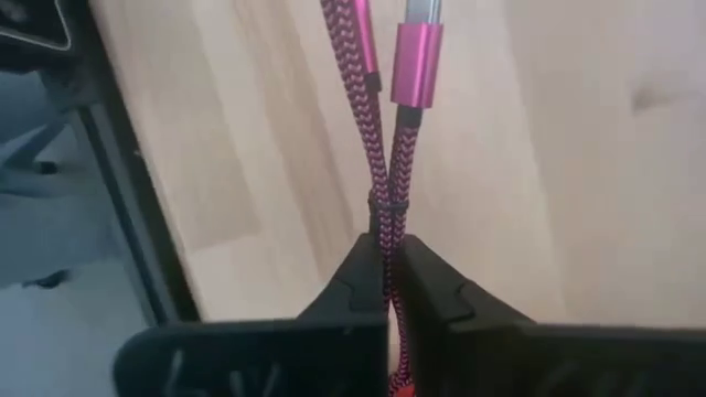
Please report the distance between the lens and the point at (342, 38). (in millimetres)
The camera is 77 millimetres from the point at (342, 38).
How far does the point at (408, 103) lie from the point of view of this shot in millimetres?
About 82 millimetres from the camera.
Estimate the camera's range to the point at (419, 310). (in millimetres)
About 68 millimetres.
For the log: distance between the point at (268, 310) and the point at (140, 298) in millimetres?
Around 68 millimetres, point to point.
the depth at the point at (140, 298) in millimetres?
About 187 millimetres from the camera.
